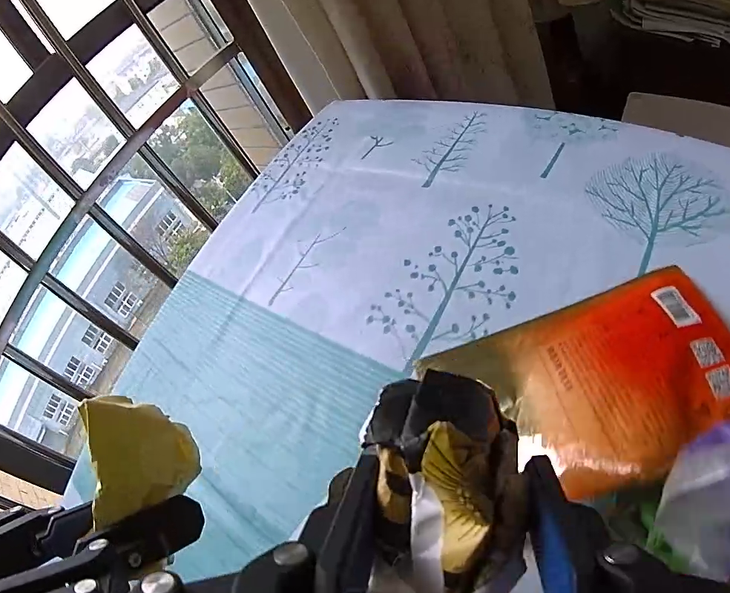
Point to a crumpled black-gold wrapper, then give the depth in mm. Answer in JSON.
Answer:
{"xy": [444, 469], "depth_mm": 93}

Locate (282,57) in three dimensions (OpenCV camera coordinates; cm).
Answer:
(-13.2, -34.3, 58.5)

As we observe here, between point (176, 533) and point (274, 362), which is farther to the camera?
point (274, 362)

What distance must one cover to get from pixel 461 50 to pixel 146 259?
58.6cm

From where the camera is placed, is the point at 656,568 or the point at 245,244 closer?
the point at 656,568

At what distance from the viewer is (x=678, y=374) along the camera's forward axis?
6.13 inches

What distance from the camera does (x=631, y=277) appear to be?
217 millimetres

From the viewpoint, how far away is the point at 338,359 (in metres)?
0.27

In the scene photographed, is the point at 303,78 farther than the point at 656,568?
Yes

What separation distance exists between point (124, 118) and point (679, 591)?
73.2 cm

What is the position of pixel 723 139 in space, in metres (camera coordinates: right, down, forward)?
(0.536, -0.270, 0.514)

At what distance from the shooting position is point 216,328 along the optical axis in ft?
1.12

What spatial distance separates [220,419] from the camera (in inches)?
11.37

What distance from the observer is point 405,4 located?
536 millimetres

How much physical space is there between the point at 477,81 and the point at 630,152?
0.48 m

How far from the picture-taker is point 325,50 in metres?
0.54

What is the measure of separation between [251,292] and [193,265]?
100mm

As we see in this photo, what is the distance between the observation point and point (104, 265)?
0.61 meters
